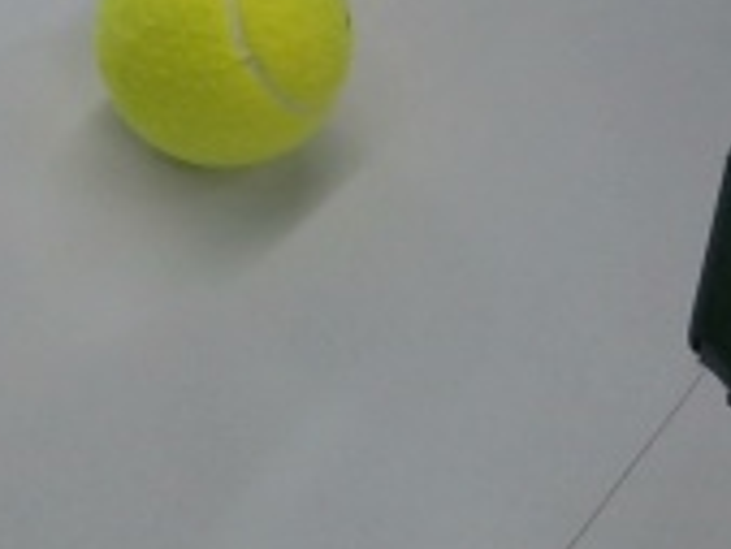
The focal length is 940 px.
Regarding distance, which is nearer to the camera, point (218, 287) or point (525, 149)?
point (218, 287)

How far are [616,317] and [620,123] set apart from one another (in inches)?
2.94

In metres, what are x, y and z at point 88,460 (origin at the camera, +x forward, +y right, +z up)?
(0.204, -0.062, -0.042)

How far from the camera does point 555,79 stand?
309 millimetres

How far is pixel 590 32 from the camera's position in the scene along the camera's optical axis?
1.070 feet

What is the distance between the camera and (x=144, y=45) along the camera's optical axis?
0.215 m

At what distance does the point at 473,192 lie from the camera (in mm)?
273

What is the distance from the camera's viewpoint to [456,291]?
0.251 metres

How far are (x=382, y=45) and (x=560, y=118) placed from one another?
60 millimetres

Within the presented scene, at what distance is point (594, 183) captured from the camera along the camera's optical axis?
0.937 ft

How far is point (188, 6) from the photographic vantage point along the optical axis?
0.212 meters

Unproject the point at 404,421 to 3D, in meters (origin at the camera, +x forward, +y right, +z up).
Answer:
(0.227, 0.009, -0.035)

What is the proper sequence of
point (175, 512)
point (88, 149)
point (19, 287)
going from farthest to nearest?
1. point (88, 149)
2. point (19, 287)
3. point (175, 512)

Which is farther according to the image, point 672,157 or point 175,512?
point 672,157

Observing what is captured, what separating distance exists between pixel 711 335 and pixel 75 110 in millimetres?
204

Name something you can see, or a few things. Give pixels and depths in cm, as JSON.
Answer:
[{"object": "tennis ball", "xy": [231, 28], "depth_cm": 21.3}]

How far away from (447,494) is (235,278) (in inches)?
2.93

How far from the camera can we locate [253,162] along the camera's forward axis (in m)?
0.261
